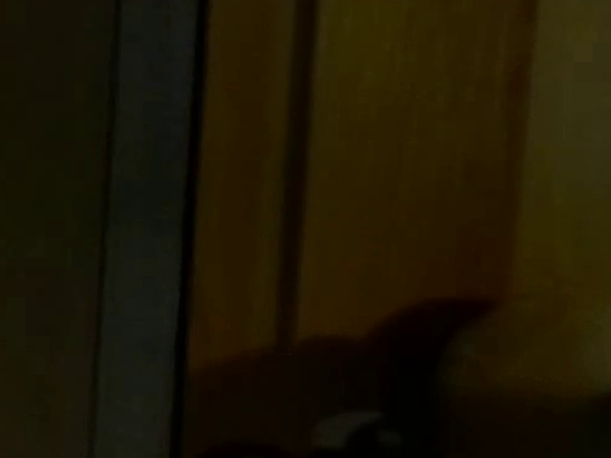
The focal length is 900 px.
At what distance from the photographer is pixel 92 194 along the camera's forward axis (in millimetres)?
309

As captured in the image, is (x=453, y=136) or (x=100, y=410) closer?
(x=453, y=136)

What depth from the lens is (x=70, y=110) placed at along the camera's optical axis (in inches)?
12.16

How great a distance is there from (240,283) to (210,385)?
2.2 cm

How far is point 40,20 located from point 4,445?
0.465 feet

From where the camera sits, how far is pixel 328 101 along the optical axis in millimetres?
184

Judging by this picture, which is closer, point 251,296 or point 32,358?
point 251,296

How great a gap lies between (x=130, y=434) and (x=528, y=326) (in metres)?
0.182

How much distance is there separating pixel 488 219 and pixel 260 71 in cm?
5.6

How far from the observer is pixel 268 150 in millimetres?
187

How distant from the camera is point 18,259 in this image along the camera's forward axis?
307 mm

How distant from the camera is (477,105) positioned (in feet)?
0.587

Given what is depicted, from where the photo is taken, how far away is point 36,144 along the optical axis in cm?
30.8

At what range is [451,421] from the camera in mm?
160

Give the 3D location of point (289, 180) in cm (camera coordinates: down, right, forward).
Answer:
(-1.0, -0.3, 18.5)

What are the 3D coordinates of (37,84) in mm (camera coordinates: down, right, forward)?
(-47, -88, 308)

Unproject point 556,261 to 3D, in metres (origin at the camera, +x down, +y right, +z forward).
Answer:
(0.006, 0.050, 0.173)

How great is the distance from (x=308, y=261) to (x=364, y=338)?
0.019m

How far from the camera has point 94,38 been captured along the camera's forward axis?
1.017 feet

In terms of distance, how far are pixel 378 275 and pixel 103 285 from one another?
15.5 centimetres

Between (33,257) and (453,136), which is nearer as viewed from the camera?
(453,136)
